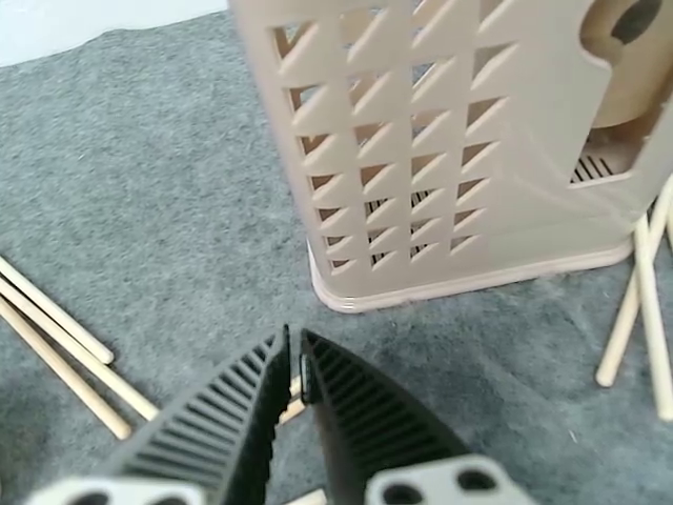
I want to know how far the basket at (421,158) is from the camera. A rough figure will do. 14 centimeters or so.
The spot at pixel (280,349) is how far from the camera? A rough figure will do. I'd estimate 12 centimeters.
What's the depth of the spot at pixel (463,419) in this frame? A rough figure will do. Depth: 17 centimeters.
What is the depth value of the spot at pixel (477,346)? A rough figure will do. 18 centimeters.
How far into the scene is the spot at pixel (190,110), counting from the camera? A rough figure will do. Depth: 29 centimeters.
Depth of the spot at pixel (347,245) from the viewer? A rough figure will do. 17 centimeters from the camera.
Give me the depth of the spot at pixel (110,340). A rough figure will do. It's roughly 21 centimeters from the lens.
